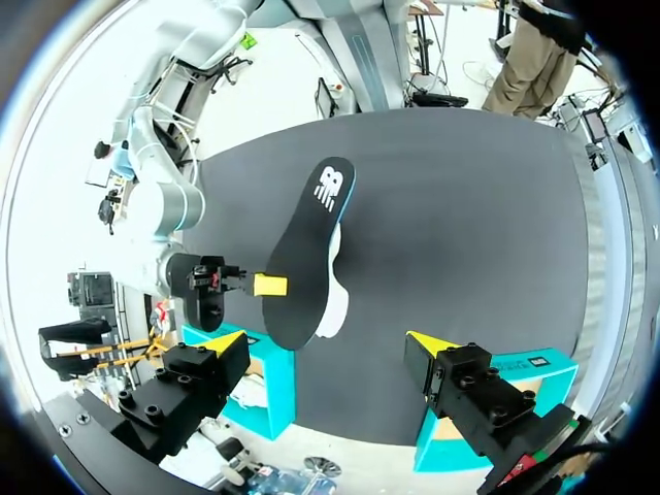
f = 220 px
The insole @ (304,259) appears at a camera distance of two hundred sixty-five millimetres.
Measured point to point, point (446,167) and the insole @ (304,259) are four hundred twenty-eight millimetres apart.
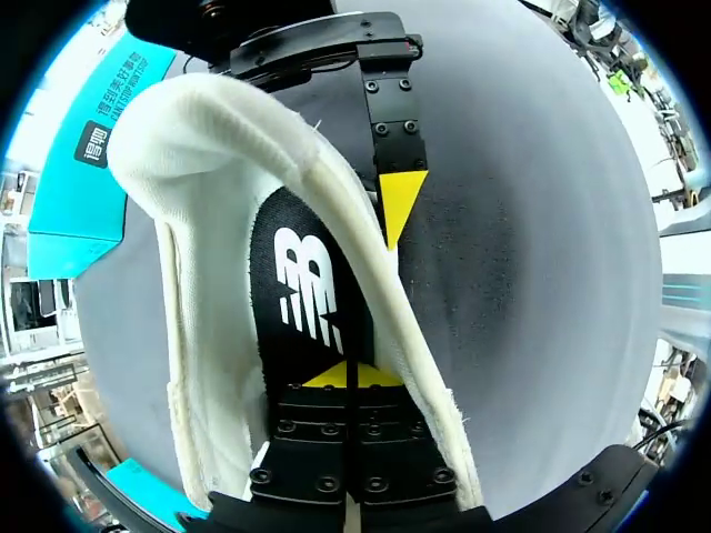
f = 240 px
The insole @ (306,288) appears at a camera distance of one hundred two millimetres.
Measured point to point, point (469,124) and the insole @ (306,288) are one hundred fifty-one millimetres apart.
